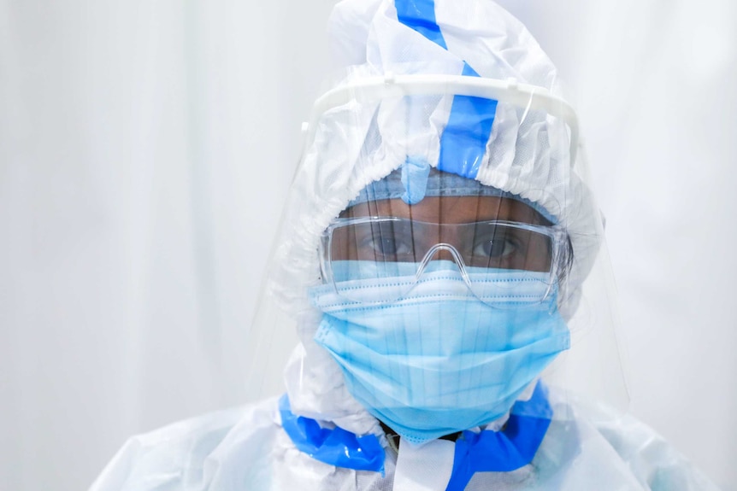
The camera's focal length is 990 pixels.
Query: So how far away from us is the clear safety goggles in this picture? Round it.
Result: 57 cm
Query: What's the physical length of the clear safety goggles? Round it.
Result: 14 cm
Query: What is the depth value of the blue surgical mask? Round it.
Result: 56 cm
